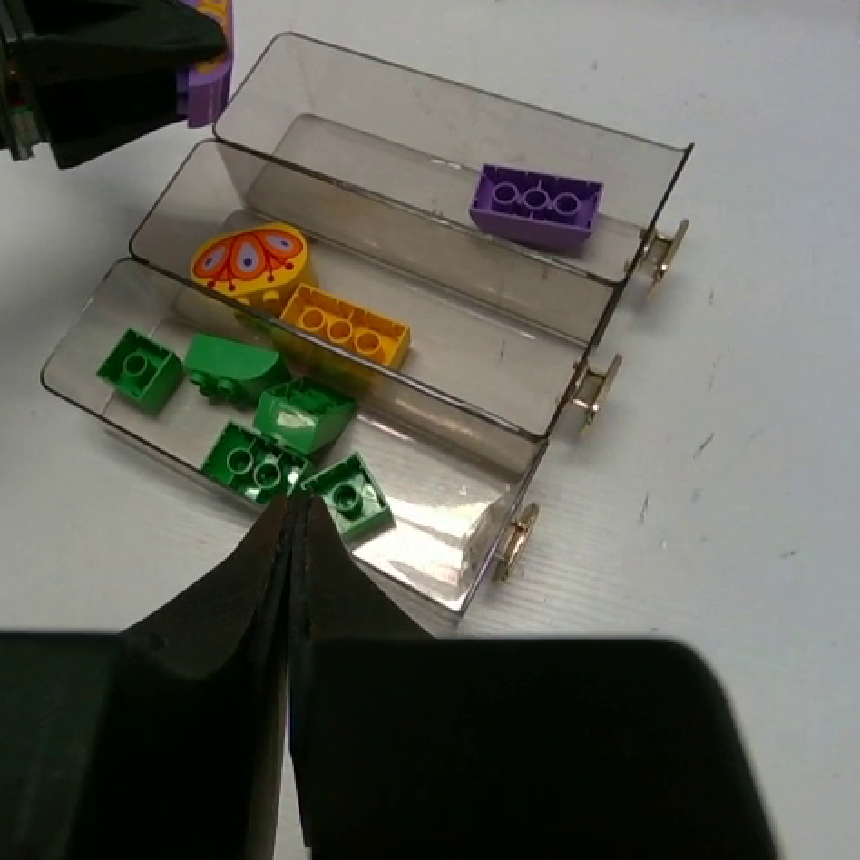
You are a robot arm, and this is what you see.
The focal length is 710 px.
what is distance between the purple brick at (548,211) and the small green brick at (144,371) Answer: approx. 9.1 in
What does the small green brick at (144,371) measure across? Answer: approx. 1.5 in
If I'm looking through this camera, how far away is the purple brick at (548,211)? Answer: approx. 14.8 in
I want to know how far the small green brick at (144,371) is from the camera. Answer: approx. 14.7 in
